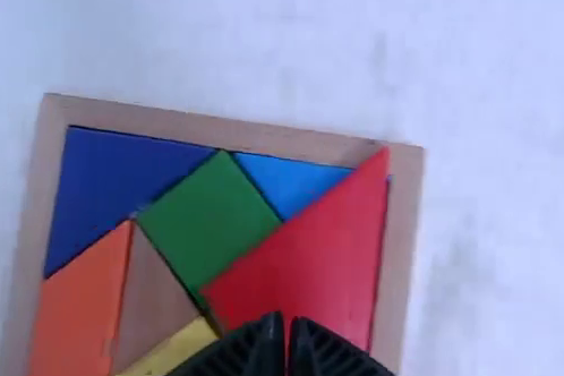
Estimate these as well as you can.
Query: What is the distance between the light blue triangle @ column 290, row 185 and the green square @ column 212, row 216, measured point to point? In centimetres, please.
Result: About 2.5cm, straight-line.
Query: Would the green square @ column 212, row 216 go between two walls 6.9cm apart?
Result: yes
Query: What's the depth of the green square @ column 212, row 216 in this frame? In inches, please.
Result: The camera is 6.0in from the green square @ column 212, row 216.
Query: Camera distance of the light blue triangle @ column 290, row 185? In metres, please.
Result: 0.153m from the camera.
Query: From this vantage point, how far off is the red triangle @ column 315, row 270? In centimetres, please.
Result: The camera is 15.0cm from the red triangle @ column 315, row 270.
